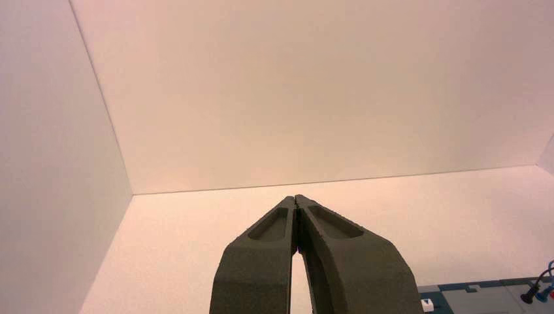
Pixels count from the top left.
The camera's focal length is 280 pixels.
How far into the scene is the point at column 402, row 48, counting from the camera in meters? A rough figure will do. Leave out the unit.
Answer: 0.57
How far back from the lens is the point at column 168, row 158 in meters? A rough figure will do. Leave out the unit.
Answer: 0.65
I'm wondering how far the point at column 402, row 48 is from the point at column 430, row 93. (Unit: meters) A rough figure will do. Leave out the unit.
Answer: 0.14
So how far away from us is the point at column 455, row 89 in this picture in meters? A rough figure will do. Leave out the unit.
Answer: 0.64
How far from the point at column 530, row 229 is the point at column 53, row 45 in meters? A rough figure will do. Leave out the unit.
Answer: 0.97
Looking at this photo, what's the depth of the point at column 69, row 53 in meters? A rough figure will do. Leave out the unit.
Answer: 0.47
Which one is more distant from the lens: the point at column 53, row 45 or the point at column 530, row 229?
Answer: point at column 530, row 229
